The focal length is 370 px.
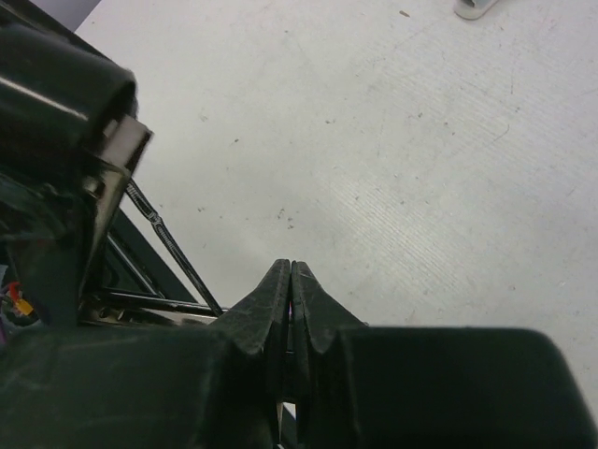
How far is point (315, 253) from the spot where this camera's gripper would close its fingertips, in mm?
179

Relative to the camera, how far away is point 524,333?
0.112ft

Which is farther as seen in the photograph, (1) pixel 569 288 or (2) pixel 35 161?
(1) pixel 569 288

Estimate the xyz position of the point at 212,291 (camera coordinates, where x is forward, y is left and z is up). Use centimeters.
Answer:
(35.1, 8.1, -6.5)

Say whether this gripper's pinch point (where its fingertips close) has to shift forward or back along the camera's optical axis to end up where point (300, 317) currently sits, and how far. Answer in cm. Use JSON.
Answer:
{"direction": "back", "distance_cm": 5.9}

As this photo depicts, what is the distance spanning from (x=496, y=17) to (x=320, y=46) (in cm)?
16.4

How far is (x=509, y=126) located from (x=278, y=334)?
0.978ft

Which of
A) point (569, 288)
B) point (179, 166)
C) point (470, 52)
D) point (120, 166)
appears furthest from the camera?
point (179, 166)

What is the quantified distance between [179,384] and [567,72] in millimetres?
378

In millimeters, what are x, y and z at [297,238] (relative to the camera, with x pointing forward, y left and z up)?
(336, 0, -14)

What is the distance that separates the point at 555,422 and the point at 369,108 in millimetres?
343

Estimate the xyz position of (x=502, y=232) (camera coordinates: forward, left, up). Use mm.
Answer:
(284, -160, -7)

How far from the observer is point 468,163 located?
0.305 metres

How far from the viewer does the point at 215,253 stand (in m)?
0.360

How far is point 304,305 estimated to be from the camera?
0.096 m

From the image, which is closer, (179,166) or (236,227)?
(236,227)

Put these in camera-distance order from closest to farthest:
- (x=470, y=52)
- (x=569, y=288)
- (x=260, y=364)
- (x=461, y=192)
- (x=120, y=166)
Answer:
(x=260, y=364) → (x=120, y=166) → (x=569, y=288) → (x=461, y=192) → (x=470, y=52)

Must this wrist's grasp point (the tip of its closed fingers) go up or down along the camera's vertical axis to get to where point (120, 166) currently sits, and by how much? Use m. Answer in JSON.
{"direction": "up", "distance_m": 0.030}

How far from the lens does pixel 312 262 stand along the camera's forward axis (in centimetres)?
32.7

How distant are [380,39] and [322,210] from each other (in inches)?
7.08

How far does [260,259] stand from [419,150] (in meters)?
0.173

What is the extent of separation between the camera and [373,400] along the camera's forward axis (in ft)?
0.101

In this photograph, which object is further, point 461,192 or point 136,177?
point 136,177

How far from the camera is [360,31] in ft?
1.210

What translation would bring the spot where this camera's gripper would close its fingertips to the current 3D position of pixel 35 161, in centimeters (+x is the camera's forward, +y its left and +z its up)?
(-8.6, 4.2, 2.9)

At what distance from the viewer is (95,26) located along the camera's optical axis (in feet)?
1.649

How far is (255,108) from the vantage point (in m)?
0.386
